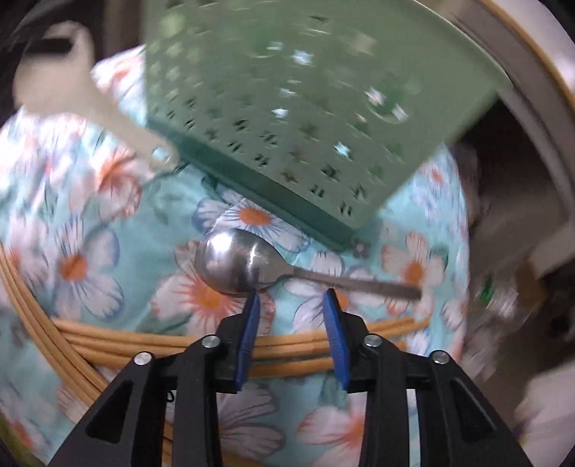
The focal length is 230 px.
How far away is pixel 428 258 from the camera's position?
0.524 ft

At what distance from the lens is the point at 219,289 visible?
11.1cm

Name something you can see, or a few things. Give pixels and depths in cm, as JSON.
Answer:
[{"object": "chopsticks", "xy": [141, 338], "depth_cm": 8.5}]

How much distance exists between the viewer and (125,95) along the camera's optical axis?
0.478ft

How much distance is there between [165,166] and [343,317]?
0.137 metres

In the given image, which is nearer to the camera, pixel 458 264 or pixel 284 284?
pixel 284 284

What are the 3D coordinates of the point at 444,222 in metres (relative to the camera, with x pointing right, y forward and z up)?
(0.154, 0.191, 0.012)

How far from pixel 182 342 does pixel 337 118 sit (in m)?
0.122

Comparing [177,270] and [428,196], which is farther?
[428,196]

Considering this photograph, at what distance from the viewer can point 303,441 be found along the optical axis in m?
0.084

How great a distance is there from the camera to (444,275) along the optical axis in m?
0.160

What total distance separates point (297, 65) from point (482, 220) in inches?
24.45

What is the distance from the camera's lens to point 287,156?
0.121 meters

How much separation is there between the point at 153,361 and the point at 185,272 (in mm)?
54

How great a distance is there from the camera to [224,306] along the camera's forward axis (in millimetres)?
108

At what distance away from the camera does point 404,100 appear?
0.233ft

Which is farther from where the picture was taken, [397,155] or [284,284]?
[284,284]

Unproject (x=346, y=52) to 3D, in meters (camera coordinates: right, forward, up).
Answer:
(0.022, 0.066, 0.069)
